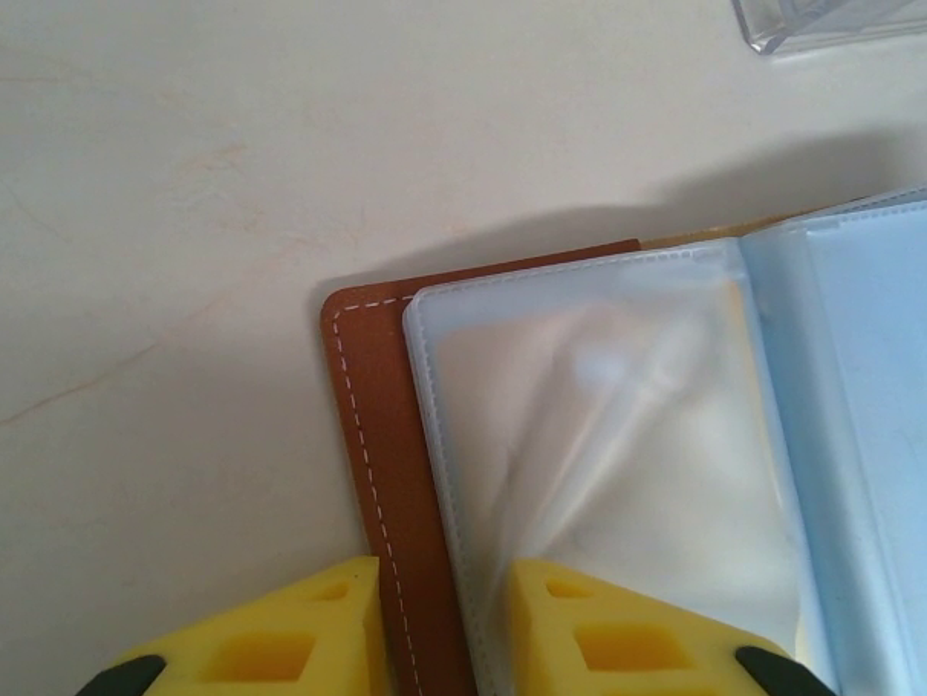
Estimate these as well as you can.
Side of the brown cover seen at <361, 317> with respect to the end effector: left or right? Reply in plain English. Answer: The brown cover seen at <361, 317> is positioned to the gripper's left.
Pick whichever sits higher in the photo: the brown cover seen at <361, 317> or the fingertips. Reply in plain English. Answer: The brown cover seen at <361, 317> is higher in the photo.
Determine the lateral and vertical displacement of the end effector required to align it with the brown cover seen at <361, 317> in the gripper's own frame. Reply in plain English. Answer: The in-plane displacement from the gripper axis to the brown cover seen at <361, 317> amounts to 0.014 meters to the left and 0.038 meters up.
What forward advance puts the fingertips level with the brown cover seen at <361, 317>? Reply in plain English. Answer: Along where the gripper points, the separation between its tips and the brown cover seen at <361, 317> is 0.019 meters.
